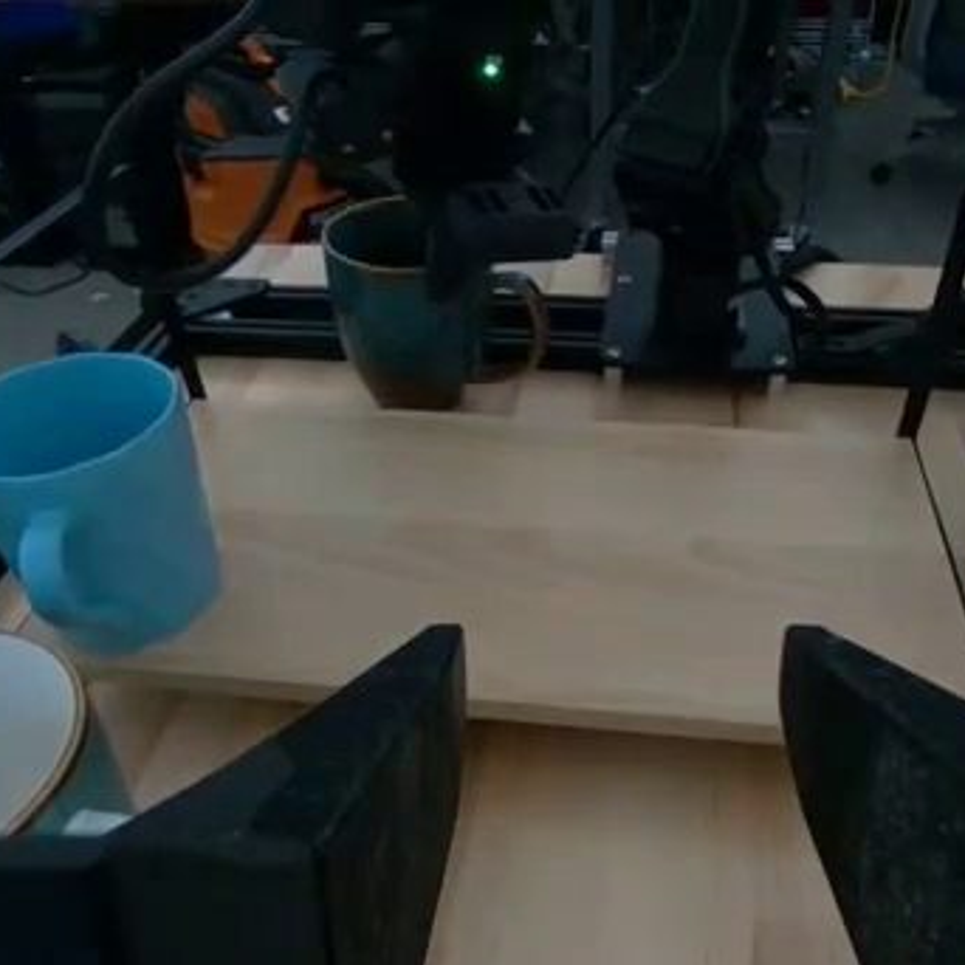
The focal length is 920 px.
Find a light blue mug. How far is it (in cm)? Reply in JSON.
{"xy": [57, 503], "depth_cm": 31.5}
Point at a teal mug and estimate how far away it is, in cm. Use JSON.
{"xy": [410, 334], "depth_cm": 52.5}
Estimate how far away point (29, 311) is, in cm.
256.5
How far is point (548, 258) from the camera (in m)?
0.41
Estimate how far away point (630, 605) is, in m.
0.40
